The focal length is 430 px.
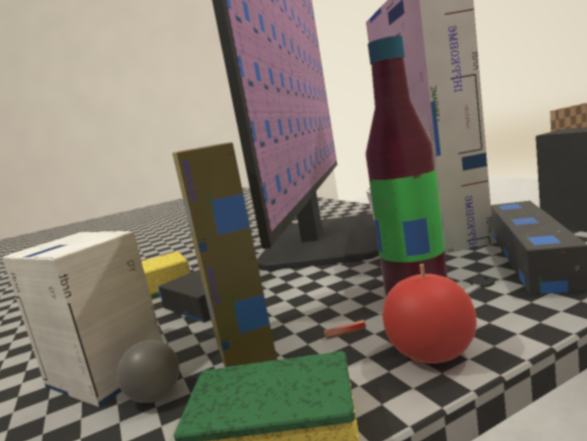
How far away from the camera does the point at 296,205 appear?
46.2cm

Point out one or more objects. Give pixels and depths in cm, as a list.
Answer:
- key (480, 283): 39.6 cm
- box (541, 249): 35.3 cm
- sponge (272, 409): 23.0 cm
- bottle (401, 173): 36.2 cm

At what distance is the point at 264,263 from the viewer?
0.556 m

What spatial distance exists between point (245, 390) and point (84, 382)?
14.2cm

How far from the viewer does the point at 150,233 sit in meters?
0.965

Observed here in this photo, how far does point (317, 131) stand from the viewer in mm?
675

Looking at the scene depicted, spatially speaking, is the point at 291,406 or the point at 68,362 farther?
the point at 68,362

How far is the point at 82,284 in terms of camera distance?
305 mm

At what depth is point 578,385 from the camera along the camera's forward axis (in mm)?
1554

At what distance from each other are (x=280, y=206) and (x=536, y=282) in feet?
0.749

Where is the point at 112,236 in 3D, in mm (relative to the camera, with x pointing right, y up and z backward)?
(-141, -13, -332)

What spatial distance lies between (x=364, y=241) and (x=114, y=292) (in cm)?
33.8

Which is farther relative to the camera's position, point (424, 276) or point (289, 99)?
point (289, 99)

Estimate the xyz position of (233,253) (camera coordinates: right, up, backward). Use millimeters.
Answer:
(-41, -22, -288)

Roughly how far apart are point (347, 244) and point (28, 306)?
14.54 inches

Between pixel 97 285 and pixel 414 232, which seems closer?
pixel 97 285

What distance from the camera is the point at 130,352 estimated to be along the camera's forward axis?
0.981ft

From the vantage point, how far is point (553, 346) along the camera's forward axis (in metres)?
0.287
